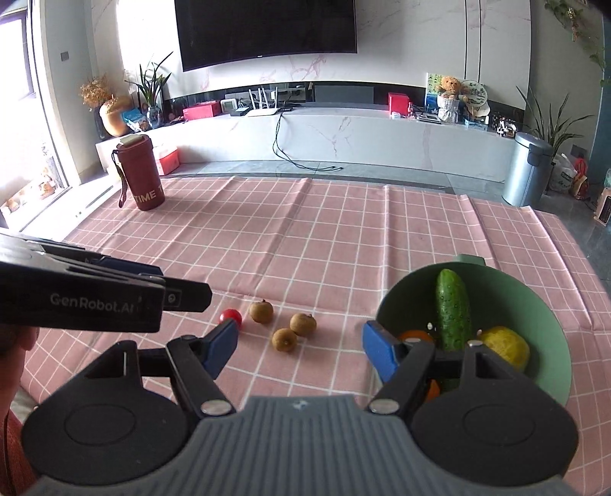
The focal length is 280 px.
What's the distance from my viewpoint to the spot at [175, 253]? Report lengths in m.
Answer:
0.44 m
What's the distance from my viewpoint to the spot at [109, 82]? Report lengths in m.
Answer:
1.78 m
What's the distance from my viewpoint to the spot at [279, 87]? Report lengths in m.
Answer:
1.70 m
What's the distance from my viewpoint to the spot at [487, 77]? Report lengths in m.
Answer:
1.27 m
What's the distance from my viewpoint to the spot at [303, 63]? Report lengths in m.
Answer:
1.56 m
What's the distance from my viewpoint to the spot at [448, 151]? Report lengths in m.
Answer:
1.48 m
